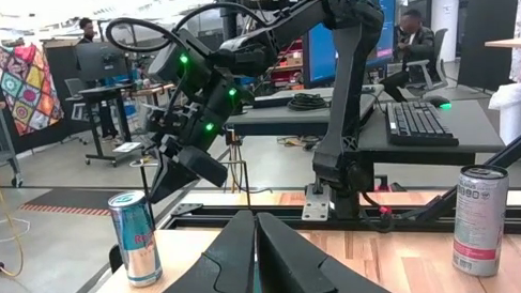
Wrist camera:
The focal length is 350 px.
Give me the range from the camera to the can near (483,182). Approximately 457 millimeters
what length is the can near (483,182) Approximately 159 millimeters
